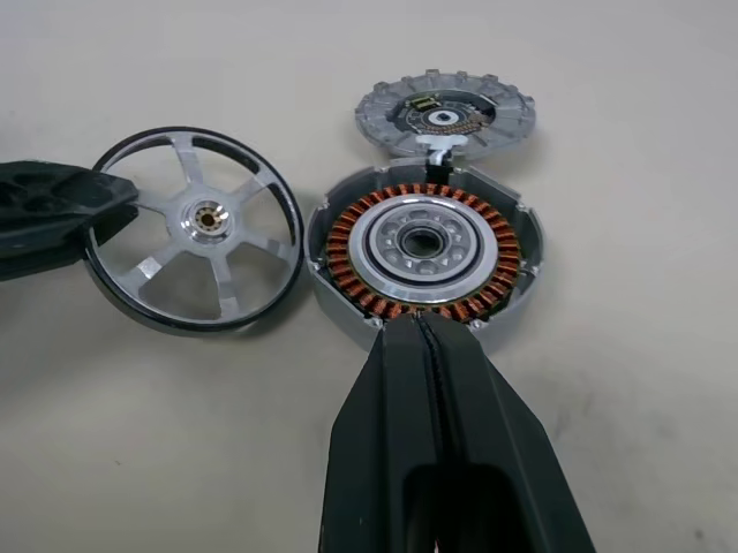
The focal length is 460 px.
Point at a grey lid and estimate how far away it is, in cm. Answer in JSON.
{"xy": [444, 111], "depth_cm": 24.2}
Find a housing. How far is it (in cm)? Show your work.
Location: (423, 248)
Edges: (316, 208), (533, 210)
Size in pixels = √((533 − 316)² + (210 − 208)²) = 217 px
Actual size ≈ 8.8 cm
Depth = focal length × actual size ÷ size in pixels = 460 × 8.8 ÷ 217 = 18.7 cm
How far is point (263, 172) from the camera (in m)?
0.205
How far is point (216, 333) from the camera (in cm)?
18.1
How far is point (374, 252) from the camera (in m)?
0.176
